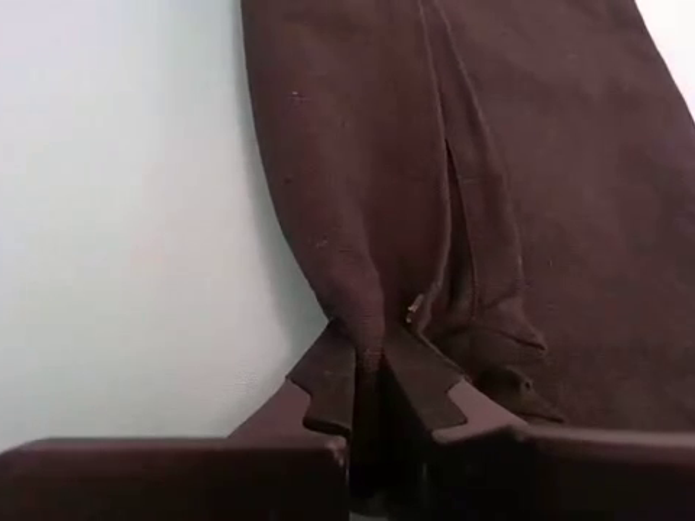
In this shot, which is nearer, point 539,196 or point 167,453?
point 167,453

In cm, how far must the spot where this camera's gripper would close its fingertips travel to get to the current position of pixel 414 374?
3.3

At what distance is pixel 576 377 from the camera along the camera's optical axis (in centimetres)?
13.3

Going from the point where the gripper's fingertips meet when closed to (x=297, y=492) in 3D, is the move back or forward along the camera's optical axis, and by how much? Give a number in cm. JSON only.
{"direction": "back", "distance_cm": 7.5}

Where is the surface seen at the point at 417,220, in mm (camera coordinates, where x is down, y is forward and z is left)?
(-11, 127, -18)

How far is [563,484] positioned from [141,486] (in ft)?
0.103

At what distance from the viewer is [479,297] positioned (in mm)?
128

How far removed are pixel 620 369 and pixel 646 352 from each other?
11 mm

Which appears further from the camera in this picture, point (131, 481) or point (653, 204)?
point (653, 204)

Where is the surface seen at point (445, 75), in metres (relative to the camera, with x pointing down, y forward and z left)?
(-0.056, 0.144, -0.029)

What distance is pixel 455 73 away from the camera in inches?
5.73

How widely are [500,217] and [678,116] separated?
80mm

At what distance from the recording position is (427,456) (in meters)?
0.060

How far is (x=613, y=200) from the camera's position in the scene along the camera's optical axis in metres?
0.152

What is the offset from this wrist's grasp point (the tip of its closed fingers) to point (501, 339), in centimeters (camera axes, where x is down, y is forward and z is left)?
(0.2, 1.8, -3.9)

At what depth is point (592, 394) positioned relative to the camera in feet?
0.435

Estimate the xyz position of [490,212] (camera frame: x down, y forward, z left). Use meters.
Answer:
(-0.014, 0.136, -0.040)

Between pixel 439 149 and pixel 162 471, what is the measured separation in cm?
11.8

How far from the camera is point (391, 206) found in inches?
4.95

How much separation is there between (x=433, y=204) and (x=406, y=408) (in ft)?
0.238

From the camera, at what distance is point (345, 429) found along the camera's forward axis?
2.42 inches

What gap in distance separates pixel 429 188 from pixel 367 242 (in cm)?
2.6

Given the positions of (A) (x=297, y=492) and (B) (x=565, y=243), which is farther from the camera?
(B) (x=565, y=243)

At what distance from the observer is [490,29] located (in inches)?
6.05
